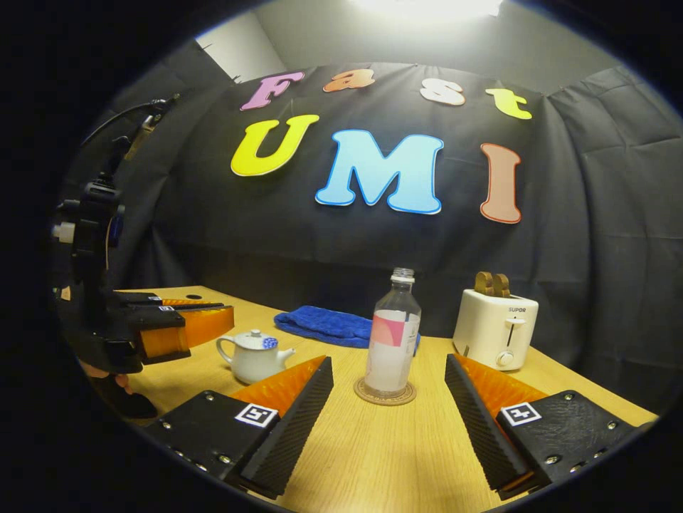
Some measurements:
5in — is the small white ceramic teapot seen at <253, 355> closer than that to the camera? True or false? False
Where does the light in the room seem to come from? A bright ceiling light
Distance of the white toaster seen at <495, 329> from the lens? Around 11.3in
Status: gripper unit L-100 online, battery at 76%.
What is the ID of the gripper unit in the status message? The gripper unit's ID is L-100.
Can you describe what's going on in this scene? A black gripper with orange inner parts is open over a wooden table holding a teapot, a bottle on a coaster, a blue cloth and a toaster. Another similar gripper is visible at the left. Behind the table, a black cloth backdrop carries colourful letters spelling "Fast UMI".
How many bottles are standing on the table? One bottle
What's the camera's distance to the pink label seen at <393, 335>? Around 9.0in
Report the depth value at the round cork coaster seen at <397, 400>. Around 9.0in
